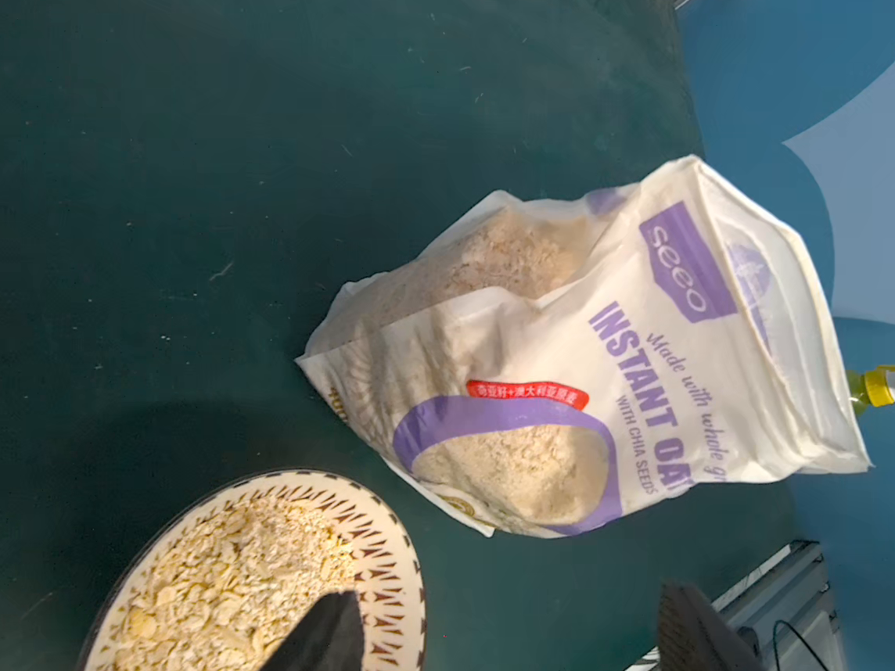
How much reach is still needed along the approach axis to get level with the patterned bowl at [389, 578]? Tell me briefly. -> Around 7.9 centimetres to go.
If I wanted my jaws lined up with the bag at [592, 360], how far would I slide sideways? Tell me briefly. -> 2.6 centimetres to the right, roughly.
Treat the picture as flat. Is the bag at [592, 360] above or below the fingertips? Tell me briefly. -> The bag at [592, 360] appears above the fingertips in the picture.
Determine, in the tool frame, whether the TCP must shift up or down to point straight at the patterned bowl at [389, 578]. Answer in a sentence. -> It's down.
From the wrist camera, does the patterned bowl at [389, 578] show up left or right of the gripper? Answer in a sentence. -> It's left for the patterned bowl at [389, 578].
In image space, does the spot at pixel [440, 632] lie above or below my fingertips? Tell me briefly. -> In the image, the spot at pixel [440, 632] is below the fingertips.
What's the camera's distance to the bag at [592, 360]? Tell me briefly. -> Maybe 17.2 centimetres.
